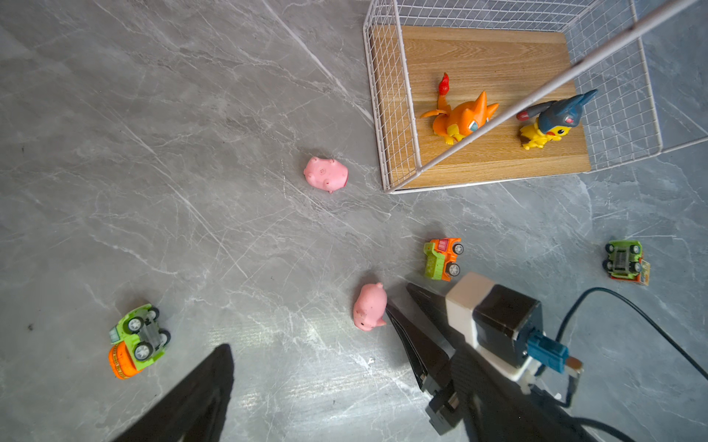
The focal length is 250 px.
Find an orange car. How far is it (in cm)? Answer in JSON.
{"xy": [443, 249], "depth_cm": 27.2}
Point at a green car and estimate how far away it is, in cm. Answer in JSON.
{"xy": [623, 263], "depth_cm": 32.5}
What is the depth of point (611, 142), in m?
0.37
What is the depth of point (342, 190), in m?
0.28
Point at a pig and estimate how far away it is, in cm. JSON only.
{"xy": [370, 307], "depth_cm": 25.1}
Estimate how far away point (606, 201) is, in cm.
35.5
